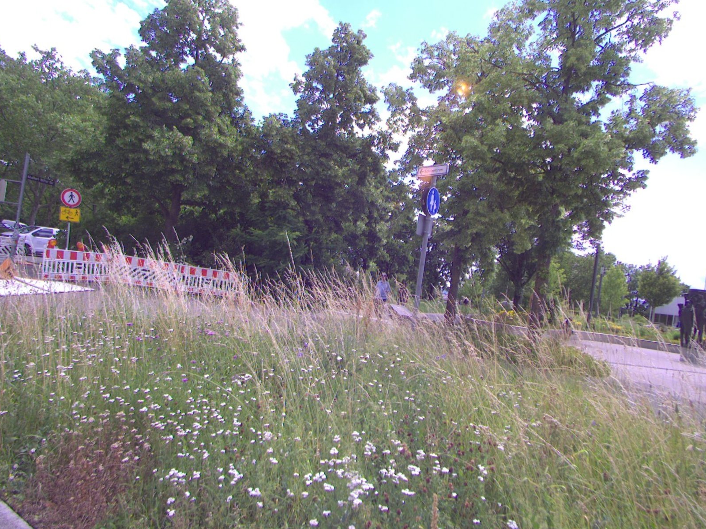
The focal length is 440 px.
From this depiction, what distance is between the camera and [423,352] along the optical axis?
5.91 metres

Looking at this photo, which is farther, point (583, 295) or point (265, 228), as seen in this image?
point (583, 295)

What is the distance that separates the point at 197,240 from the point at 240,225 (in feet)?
13.9

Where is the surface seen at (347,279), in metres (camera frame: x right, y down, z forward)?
(-0.23, 0.69, 20.70)

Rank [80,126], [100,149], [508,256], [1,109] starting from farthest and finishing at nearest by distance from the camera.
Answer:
[1,109] → [508,256] → [80,126] → [100,149]

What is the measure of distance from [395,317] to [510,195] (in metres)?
9.38

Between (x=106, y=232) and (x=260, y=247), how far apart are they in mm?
7324

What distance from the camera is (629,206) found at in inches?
950

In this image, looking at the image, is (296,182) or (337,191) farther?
(337,191)

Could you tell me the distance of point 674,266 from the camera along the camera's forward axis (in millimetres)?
30659

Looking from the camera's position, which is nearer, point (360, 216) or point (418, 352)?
point (418, 352)

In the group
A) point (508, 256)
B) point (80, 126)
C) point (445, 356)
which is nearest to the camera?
point (445, 356)

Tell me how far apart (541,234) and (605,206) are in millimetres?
2668

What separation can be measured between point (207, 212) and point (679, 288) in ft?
105

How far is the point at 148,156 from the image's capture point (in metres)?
16.3

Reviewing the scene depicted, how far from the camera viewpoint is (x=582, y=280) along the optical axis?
6900 centimetres

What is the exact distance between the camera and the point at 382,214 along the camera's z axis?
19.1 meters

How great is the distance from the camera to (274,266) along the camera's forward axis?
16.5 meters

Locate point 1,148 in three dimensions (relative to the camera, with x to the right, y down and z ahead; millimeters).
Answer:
(-21737, -6888, 27594)

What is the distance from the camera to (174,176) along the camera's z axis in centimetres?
1522

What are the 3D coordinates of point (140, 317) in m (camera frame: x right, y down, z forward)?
(-2.52, 0.60, 5.21)

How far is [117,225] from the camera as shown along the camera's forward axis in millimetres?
20063

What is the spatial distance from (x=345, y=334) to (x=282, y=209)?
14461mm
